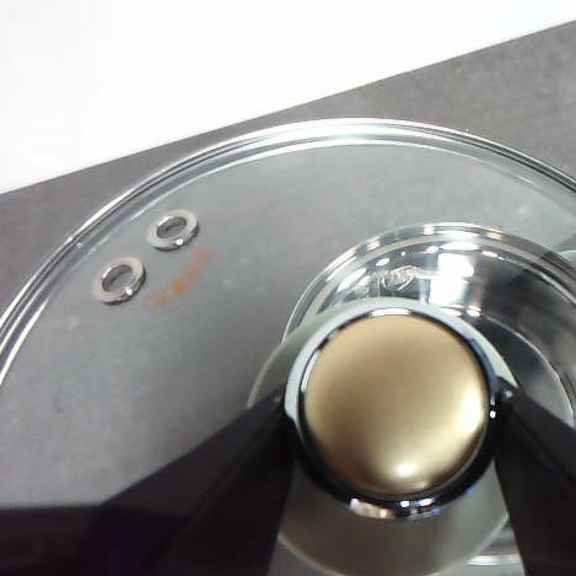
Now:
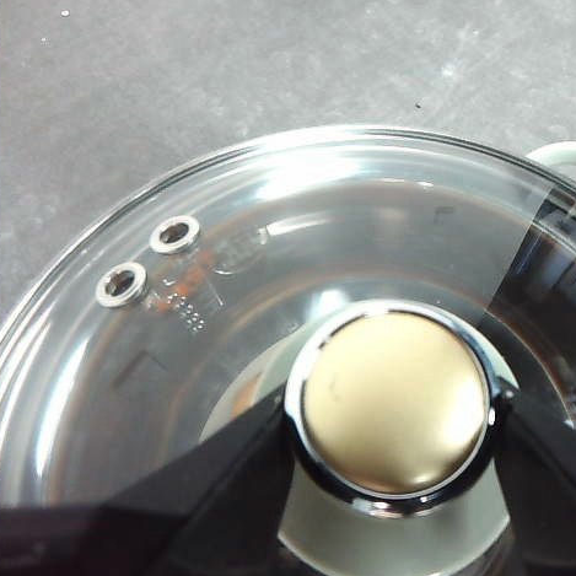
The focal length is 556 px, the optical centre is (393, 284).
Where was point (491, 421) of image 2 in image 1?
moved
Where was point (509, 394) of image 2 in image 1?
on the gripper
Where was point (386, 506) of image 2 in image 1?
moved
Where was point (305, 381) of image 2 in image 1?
moved
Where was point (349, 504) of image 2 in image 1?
moved
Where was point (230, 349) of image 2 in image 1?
hidden
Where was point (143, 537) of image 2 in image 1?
on the gripper
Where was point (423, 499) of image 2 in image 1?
moved
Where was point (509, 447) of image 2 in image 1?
on the gripper
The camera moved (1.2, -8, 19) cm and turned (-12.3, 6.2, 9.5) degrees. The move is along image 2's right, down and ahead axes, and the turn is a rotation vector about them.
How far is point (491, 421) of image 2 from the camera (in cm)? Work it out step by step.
Same point in image 1: it moved, so can't triangulate
Depth ≈ 11.6 cm
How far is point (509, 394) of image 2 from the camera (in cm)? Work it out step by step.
Same point in image 1: it moves with the camera, so can't triangulate
Depth ≈ 11.8 cm
